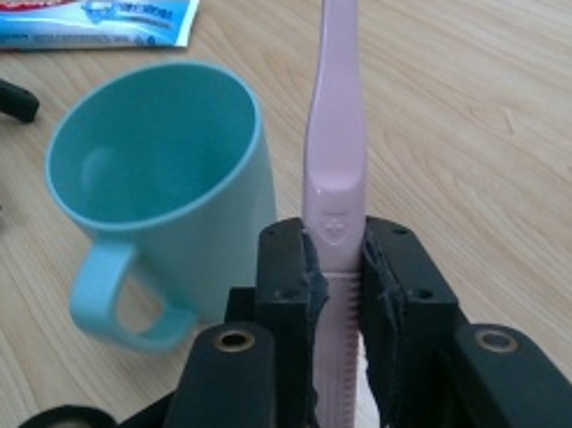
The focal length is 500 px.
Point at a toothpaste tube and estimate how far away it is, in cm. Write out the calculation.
Position in the image: (103, 21)
Edges: (72, 1), (74, 48)
Size in pixels = √((74 − 72)² + (48 − 1)²) = 47 px
Actual size ≈ 3.7 cm
Distance = focal length × actual size ÷ size in pixels = 500 × 3.7 ÷ 47 = 39.4 cm
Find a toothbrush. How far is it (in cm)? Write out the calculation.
Position in the image: (334, 156)
Edges: (308, 230), (361, 231)
Size in pixels = √((361 − 308)² + (231 − 230)²) = 53 px
Actual size ≈ 1.0 cm
Distance = focal length × actual size ÷ size in pixels = 500 × 1.0 ÷ 53 = 9.4 cm
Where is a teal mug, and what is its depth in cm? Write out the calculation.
Position in the image: (158, 170)
Edges: (140, 70), (187, 334)
Size in pixels = √((187 − 140)² + (334 − 70)²) = 268 px
Actual size ≈ 11.9 cm
Distance = focal length × actual size ÷ size in pixels = 500 × 11.9 ÷ 268 = 22.2 cm
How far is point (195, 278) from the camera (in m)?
0.211
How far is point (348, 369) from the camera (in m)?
0.099
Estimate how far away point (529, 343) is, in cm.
7.1
